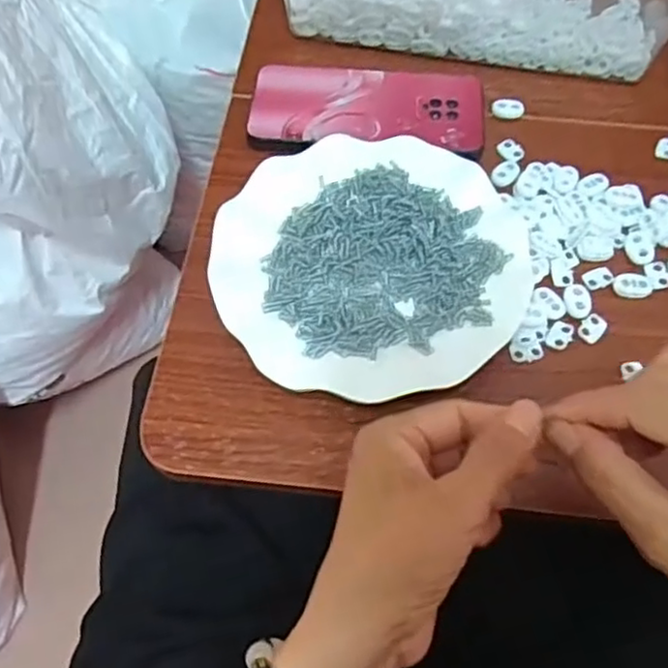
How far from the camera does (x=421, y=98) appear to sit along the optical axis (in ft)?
1.555

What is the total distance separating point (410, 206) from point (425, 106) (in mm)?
96

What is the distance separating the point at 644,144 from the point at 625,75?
2.63 inches

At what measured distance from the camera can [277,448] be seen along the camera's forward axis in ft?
1.192

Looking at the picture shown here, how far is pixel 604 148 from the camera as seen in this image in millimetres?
461

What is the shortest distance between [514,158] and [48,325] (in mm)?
527

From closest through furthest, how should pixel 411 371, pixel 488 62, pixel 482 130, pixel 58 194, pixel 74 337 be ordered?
1. pixel 411 371
2. pixel 482 130
3. pixel 488 62
4. pixel 58 194
5. pixel 74 337

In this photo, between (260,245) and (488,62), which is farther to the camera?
(488,62)

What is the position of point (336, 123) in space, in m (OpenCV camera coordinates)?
(0.002, -0.146, 0.463)

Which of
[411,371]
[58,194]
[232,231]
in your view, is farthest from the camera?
[58,194]

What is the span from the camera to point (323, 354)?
372 mm

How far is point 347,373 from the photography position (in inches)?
14.29

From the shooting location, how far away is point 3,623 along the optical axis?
75.7cm

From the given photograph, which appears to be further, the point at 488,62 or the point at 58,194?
the point at 58,194

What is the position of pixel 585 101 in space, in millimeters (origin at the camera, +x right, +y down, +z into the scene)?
(189, -175, 502)

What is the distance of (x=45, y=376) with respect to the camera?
2.595ft

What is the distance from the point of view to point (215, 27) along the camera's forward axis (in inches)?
29.40

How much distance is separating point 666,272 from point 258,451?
0.270 m

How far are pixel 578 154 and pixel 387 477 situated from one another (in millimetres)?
303

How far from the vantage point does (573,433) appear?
27.5 cm

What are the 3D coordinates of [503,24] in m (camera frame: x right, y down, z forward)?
(0.125, -0.228, 0.493)

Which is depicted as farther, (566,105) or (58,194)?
(58,194)

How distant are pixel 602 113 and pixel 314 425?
0.325 metres
